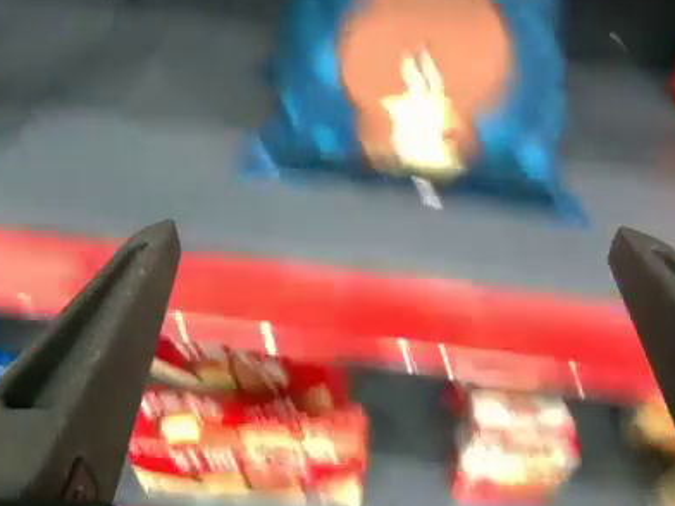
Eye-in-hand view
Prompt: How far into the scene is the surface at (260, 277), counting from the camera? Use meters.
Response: 0.306 m

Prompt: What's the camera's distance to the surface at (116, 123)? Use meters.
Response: 0.383 m

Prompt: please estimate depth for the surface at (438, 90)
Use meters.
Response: 0.296 m

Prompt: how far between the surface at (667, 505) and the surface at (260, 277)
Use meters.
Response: 0.547 m

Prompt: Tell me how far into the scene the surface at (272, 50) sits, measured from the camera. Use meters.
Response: 0.469 m

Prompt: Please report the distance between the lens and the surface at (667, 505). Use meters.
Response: 0.580 m

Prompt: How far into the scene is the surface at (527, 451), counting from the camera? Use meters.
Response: 0.533 m

